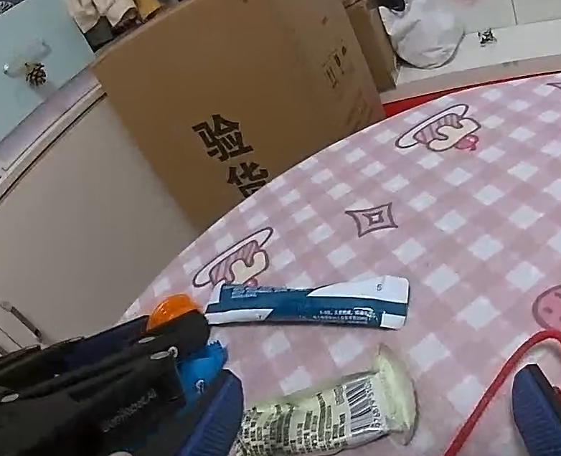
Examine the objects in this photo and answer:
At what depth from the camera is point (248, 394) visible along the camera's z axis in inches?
6.83

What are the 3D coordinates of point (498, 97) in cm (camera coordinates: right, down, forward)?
(13.5, -8.6, 24.9)

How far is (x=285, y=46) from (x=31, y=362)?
647 millimetres

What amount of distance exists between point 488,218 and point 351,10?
3.170ft

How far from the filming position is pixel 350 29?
0.928 meters

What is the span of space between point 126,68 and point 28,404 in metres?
0.836

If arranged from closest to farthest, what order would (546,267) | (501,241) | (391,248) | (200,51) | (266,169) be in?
1. (546,267)
2. (501,241)
3. (391,248)
4. (200,51)
5. (266,169)

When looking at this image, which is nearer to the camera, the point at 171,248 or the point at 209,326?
the point at 209,326

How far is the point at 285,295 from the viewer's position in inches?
7.30

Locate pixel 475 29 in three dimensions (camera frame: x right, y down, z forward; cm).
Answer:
(56.9, -62.9, 117.5)

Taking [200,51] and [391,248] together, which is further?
[200,51]

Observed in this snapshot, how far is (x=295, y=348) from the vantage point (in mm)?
180

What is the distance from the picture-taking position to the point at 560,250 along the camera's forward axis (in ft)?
0.484

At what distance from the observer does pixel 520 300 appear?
14.2 cm

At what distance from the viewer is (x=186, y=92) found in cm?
81.8

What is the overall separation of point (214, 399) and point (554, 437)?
79 mm

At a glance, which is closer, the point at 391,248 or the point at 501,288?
the point at 501,288

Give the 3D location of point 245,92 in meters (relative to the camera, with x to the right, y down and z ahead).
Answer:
(-0.070, -0.246, 0.782)

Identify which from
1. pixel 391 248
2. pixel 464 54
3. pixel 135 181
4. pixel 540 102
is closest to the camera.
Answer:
pixel 391 248

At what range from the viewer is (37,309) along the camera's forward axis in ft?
2.366

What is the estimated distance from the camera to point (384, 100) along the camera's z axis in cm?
110.7

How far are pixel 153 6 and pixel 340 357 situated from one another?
106.1 cm

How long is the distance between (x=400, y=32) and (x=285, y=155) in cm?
51.4
